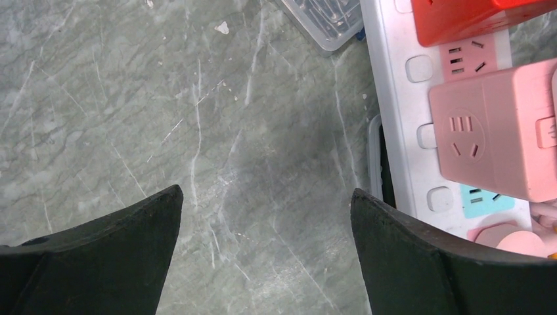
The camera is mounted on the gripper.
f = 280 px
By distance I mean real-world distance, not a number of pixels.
I want to know how far the spot at pixel (335, 98) is from the spot at pixel (69, 13). My estimate is 248 mm.
In terms of distance to the camera, which is greater: the spot at pixel (69, 13) or the spot at pixel (534, 96)? The spot at pixel (69, 13) is farther.
depth from camera for the spot at pixel (113, 73) 251 mm from the camera.
Give me the range from the camera to the spot at pixel (438, 216). Somewhere near 183 mm.
At what distance from the camera does the spot at pixel (335, 98) appear? About 245 mm from the camera.
Is the spot at pixel (115, 77) less than 130 mm from the camera? True or false? False.
Report the depth value at the spot at pixel (246, 34). I'd say 245 mm.
Estimate the distance that separates the spot at pixel (246, 34) and the spot at pixel (438, 216). Around 206 mm, point to point.
